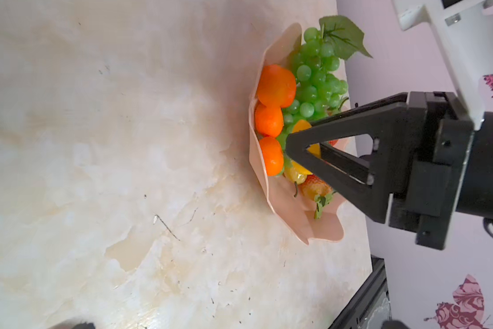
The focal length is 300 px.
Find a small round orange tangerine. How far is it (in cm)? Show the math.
Position in the image: (271, 148)
Opposite edges: (268, 136), (277, 174)
Span in the image = √((277 − 268)² + (174 − 136)²) = 39 px
Real span ≈ 4.3 cm
Depth = focal length × real span ÷ span in the image = 300 × 4.3 ÷ 39 = 33.1 cm
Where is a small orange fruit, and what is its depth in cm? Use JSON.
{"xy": [277, 86], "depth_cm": 31.8}
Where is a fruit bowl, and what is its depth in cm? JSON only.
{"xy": [294, 208], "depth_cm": 39.3}
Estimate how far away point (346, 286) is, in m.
0.555
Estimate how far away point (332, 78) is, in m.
0.381
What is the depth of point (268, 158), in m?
0.335
